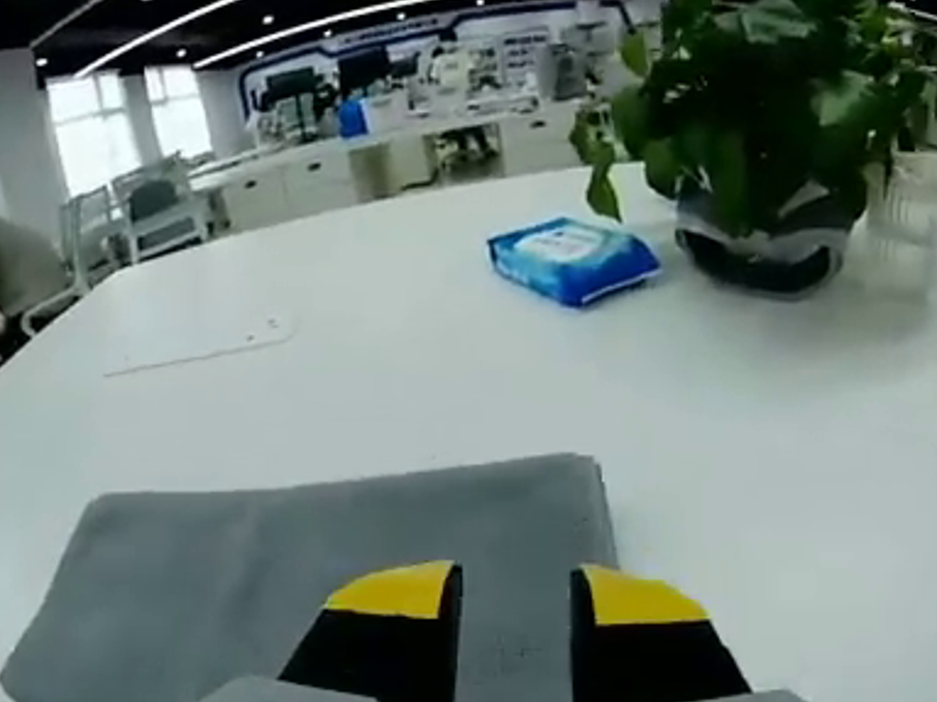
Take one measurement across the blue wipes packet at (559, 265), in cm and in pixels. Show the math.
Actual size ≈ 13.7 cm
Endpoints: (512, 279), (641, 242)
Apparent size = √((641 − 512)² + (279 − 242)²) = 134 px
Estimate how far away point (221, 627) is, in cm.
20.8
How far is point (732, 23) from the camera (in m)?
0.346
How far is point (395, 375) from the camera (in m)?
0.421
